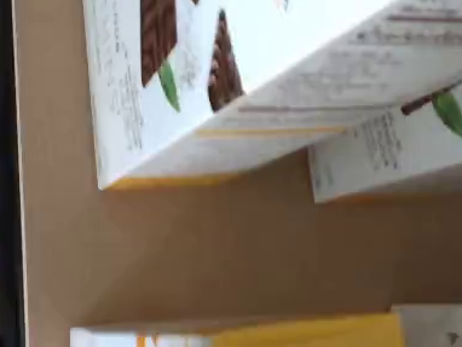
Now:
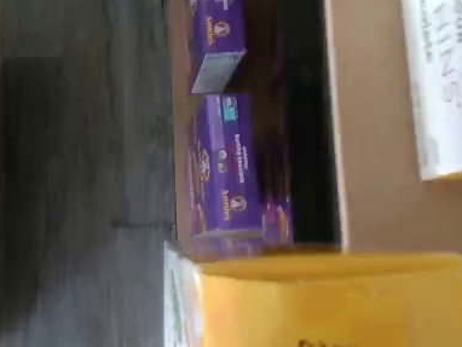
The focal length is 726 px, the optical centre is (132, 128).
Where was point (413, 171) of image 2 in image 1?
[93, 182]
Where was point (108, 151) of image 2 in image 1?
out of view
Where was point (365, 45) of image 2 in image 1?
[50, 59]
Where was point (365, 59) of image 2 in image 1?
[50, 73]
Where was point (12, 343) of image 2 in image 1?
out of view
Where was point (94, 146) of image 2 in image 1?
out of view
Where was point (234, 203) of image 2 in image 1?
out of view
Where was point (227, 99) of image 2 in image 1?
out of view
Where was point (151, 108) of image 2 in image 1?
out of view
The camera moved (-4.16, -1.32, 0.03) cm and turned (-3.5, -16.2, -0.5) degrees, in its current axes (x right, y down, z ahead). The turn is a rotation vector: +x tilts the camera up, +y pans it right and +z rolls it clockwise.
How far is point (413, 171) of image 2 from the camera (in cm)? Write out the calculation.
Match in image 1: (93, 182)
Lens distortion: small
With the camera's turn undone = (93, 182) rotated by (3.5, 16.2, 0.5) degrees = (301, 139)
Shift in x = 301 - 413 = -112 px
Pixels from centre = 301 - 132 = 169 px
Depth = (focal length * move right - pixels from centre * move ahead) / shift = (726 * (-4.16) - 169 * 0.03) / (-112) = (-3020.16 - 5.07) / (-112) = -3025.23 / (-112) = 27.0 cm
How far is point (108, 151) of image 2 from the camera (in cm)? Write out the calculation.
Match in image 1: out of view, so can't triangulate
Estimated depth ~ 101.4 cm
